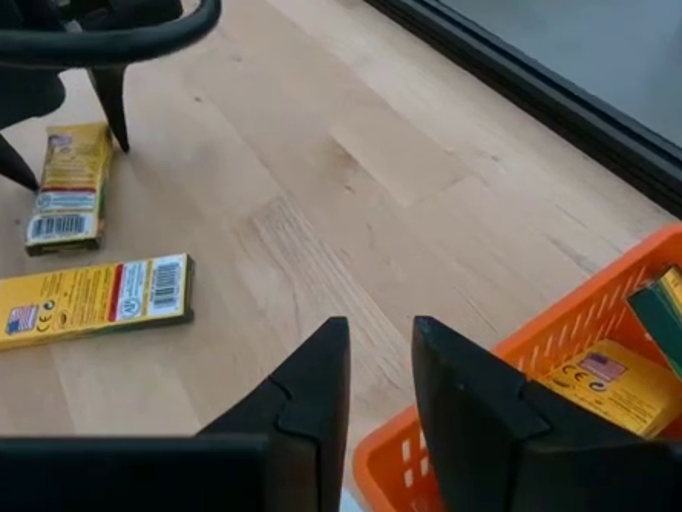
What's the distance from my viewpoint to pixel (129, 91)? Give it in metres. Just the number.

0.350

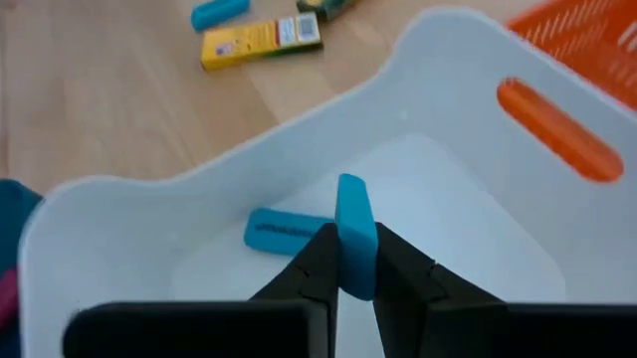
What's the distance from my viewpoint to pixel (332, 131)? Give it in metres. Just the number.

0.167

